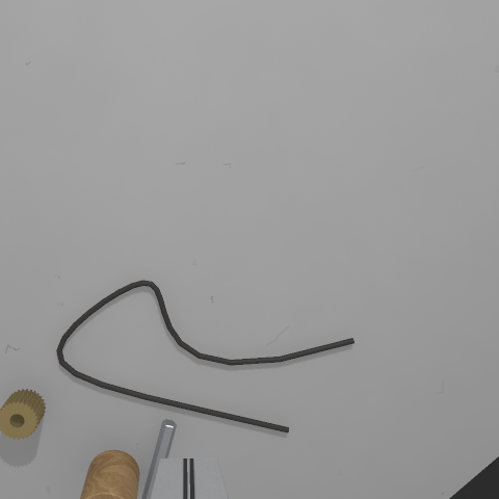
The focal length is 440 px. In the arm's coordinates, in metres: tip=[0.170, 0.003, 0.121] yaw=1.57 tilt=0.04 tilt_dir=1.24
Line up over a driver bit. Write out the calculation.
Driver bit: at (159, 452)
Going straight down, the gripper lands at: (178, 325)
Offset right in the image ≈ -0.014 m
Offset up in the image ≈ -0.081 m
Image right, in the arm's axes = (cos(yaw), sin(yaw)) = (cos(1.57), sin(1.57)) = (0.001, 1.000)
Image up, in the arm's axes = (-sin(yaw), cos(yaw)) = (-1.000, 0.001)
Move = offset right × image right + offset up × image up = -0.014 × (0.001, 1.000) + (-0.081) × (-1.000, 0.001) = (0.081, -0.014) m
New position = tip + move = (0.170, 0.003) + (0.081, -0.014) = (0.251, -0.011) m
Distance to move = √(0.081² + (-0.014)²) = 0.082 m
Lined up before the move (within 0.02 m)? 0.082 ≥ 0.02, so no
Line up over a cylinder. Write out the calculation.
Cylinder: at (111, 476)
Going straight down, the gripper lands at: (178, 325)
Offset right in the image ≈ -0.042 m
Offset up in the image ≈ -0.083 m
Image right, in the arm's axes = (cos(yaw), sin(yaw)) = (cos(1.57), sin(1.57)) = (0.001, 1.000)
Image up, in the arm's axes = (-sin(yaw), cos(yaw)) = (-1.000, 0.001)
Move = offset right × image right + offset up × image up = -0.042 × (0.001, 1.000) + (-0.083) × (-1.000, 0.001) = (0.083, -0.042) m
New position = tip + move = (0.170, 0.003) + (0.083, -0.042) = (0.253, -0.039) m
Distance to move = √(0.083² + (-0.042)²) = 0.093 m
Lined up before the move (within 0.02 m)? 0.093 ≥ 0.02, so no
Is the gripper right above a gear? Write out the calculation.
Gear: at (24, 406)
Going straight down, the gripper lands at: (178, 325)
Offset right in the image ≈ -0.095 m
Offset up in the image ≈ -0.042 m
Image right, in the arm's axes = (cos(yaw), sin(yaw)) = (cos(1.57), sin(1.57)) = (0.001, 1.000)
Image up, in the arm's axes = (-sin(yaw), cos(yaw)) = (-1.000, 0.001)
Move = offset right × image right + offset up × image up = -0.095 × (0.001, 1.000) + (-0.042) × (-1.000, 0.001) = (0.042, -0.095) m
New position = tip + move = (0.170, 0.003) + (0.042, -0.095) = (0.212, -0.092) m
Distance to move = √(0.042² + (-0.095)²) = 0.104 m
Lined up (within 0.02 m)? 0.104 ≥ 0.02, so no
